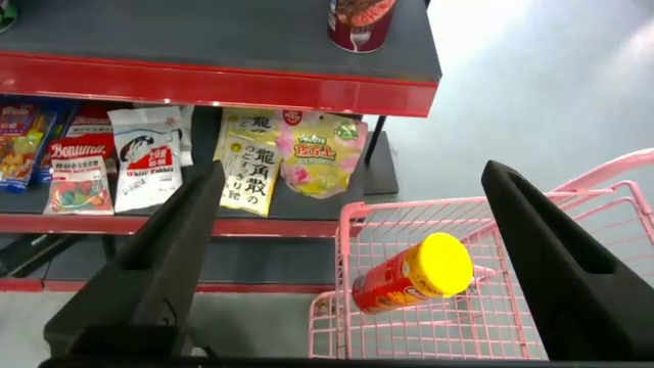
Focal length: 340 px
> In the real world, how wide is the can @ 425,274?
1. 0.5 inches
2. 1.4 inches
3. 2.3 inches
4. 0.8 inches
3.
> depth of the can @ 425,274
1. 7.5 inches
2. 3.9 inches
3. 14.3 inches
3.
